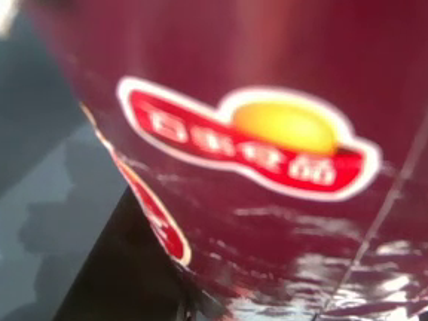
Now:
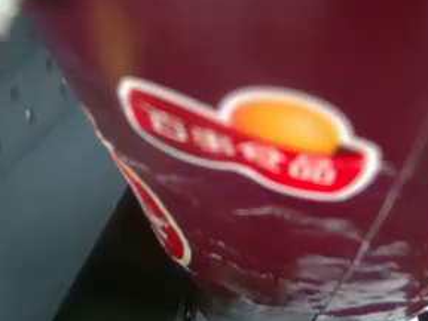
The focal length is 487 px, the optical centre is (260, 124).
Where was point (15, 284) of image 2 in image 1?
out of view
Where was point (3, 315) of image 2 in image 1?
out of view
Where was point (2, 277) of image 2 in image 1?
out of view
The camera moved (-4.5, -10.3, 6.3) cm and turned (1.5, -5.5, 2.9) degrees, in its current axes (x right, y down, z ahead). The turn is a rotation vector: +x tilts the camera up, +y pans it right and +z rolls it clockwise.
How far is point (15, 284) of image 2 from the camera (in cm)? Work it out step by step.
Match in image 1: out of view, so can't triangulate
Estimated depth ≈ 23.9 cm
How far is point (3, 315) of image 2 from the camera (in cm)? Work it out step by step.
Match in image 1: out of view, so can't triangulate
Estimated depth ≈ 23.1 cm
